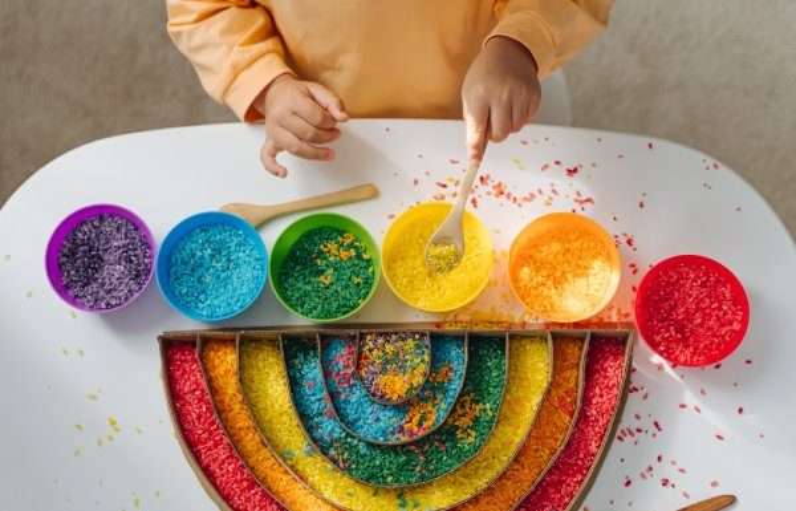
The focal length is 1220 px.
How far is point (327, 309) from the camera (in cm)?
118.2
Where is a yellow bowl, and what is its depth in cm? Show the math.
Location: (414, 262)
Edge pixels: (384, 239), (487, 282)
Size in pixels = √((487 − 384)² + (282 − 239)²) = 112 px
Actual size ≈ 11.0 cm
Depth = focal length × actual size / size in pixels = 1220 × 11.0 / 112 = 119.8 cm
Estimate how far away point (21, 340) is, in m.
1.207
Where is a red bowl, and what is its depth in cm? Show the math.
Location: (691, 311)
Edge pixels: (641, 280), (742, 340)
Size in pixels = √((742 − 641)² + (340 − 280)²) = 117 px
Actual size ≈ 11.3 cm
Depth = focal length × actual size / size in pixels = 1220 × 11.3 / 117 = 117.8 cm
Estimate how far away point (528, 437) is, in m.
1.159
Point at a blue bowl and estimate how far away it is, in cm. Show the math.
Location: (181, 235)
Edge pixels: (162, 293), (251, 226)
Size in pixels = √((251 − 162)² + (293 − 226)²) = 111 px
Actual size ≈ 11.0 cm
Depth = focal length × actual size / size in pixels = 1220 × 11.0 / 111 = 120.9 cm
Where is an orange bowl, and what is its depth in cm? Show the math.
Location: (564, 267)
Edge pixels: (508, 259), (620, 276)
Size in pixels = √((620 − 508)² + (276 − 259)²) = 113 px
Actual size ≈ 11.0 cm
Depth = focal length × actual size / size in pixels = 1220 × 11.0 / 113 = 118.8 cm
